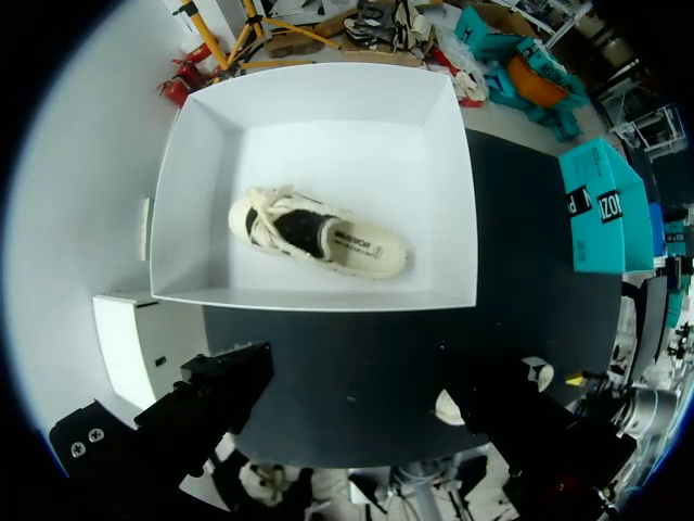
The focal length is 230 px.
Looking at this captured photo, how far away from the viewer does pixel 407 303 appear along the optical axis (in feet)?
0.780

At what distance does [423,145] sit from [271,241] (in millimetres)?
292

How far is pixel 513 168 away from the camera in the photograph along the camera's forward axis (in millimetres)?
348

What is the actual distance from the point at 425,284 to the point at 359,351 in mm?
146

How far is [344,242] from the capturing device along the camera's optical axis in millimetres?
315

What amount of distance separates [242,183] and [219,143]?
0.338ft

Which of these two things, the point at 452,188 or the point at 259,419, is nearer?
the point at 452,188

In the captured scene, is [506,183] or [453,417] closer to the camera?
[453,417]

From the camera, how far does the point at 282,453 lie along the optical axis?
34.6cm

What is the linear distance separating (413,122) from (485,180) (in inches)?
6.52

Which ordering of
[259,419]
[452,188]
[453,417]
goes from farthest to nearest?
[259,419]
[453,417]
[452,188]

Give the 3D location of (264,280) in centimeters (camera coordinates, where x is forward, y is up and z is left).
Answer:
(34.1, -2.1, 14.1)

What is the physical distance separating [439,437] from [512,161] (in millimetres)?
584

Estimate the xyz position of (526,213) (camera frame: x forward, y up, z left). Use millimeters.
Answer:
(349, 106, -340)

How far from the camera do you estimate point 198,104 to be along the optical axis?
23.2 cm

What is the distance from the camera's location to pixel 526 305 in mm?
350

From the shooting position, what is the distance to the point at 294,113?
1.021ft

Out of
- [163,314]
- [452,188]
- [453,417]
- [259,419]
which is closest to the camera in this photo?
[452,188]

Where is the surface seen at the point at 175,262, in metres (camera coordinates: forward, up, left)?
(0.254, 0.007, 0.254)

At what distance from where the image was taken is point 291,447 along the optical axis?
0.346 m

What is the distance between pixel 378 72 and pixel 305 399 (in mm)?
515

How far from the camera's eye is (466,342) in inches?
13.71

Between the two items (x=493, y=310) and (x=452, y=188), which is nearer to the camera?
(x=452, y=188)
